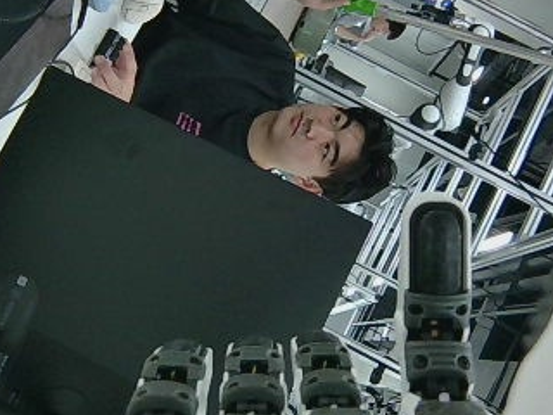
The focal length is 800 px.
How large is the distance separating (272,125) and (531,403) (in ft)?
5.012

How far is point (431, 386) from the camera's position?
19.7 cm

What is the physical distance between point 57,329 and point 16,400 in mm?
69

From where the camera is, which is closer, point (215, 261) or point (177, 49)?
point (215, 261)

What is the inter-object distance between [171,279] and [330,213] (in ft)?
0.471

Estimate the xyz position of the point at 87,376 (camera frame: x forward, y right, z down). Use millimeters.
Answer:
(665, -157, 140)

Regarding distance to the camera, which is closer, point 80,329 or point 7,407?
point 7,407

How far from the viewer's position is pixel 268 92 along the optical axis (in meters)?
1.662

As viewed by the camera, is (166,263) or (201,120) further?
(201,120)

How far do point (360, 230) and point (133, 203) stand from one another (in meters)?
0.192

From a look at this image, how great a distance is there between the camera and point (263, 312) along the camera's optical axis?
0.666m

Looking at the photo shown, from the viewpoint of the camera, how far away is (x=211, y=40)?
1575mm

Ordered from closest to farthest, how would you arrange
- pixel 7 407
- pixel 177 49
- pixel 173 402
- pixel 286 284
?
1. pixel 173 402
2. pixel 7 407
3. pixel 286 284
4. pixel 177 49

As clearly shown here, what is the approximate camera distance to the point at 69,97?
2.266ft

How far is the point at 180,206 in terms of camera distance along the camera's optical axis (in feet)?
2.209

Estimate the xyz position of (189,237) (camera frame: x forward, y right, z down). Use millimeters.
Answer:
(671, -73, 25)

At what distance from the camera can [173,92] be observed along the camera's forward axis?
1558 mm

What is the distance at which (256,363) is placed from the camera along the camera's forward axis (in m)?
0.199

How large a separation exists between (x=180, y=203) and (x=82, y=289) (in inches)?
4.33

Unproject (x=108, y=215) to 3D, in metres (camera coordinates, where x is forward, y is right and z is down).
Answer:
(0.676, -0.143, 0.007)

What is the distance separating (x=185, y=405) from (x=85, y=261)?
1.716 feet

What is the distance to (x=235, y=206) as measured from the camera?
0.672 metres

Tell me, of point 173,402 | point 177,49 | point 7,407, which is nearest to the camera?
point 173,402
